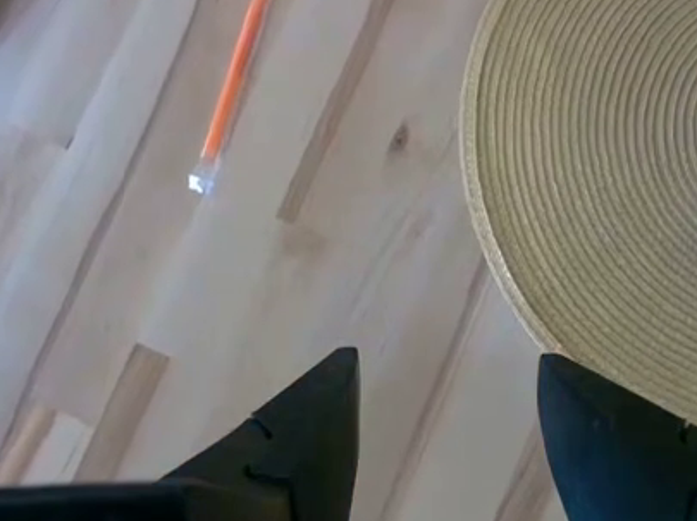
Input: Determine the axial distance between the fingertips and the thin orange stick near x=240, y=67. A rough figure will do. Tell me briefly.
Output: The thin orange stick near x=240, y=67: 10 inches.
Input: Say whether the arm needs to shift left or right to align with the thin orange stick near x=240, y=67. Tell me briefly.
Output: Left for the thin orange stick near x=240, y=67.
